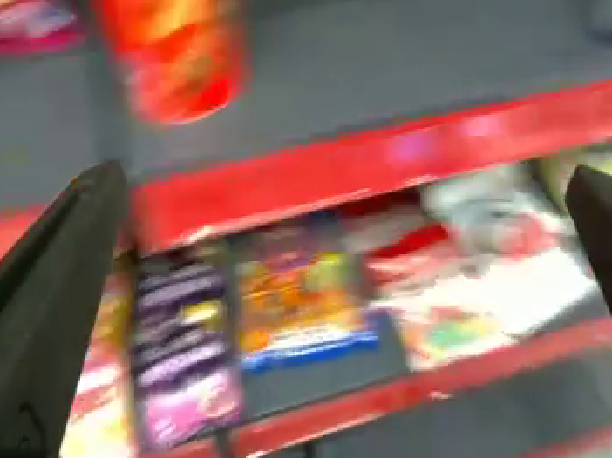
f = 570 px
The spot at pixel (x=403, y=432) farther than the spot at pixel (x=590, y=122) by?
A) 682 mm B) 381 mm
A)
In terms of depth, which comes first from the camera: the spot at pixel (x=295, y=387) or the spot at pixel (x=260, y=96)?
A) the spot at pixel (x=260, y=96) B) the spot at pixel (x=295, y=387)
A)
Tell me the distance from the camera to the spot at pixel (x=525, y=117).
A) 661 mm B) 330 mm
B)
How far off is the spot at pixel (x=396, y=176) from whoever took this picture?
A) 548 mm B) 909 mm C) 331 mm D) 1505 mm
C)
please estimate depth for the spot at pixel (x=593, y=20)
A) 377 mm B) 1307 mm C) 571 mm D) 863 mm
A)
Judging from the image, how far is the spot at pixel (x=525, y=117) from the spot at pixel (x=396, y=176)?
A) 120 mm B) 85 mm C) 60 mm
B)
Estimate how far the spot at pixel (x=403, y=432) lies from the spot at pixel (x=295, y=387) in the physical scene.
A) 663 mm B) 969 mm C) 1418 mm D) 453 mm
D)
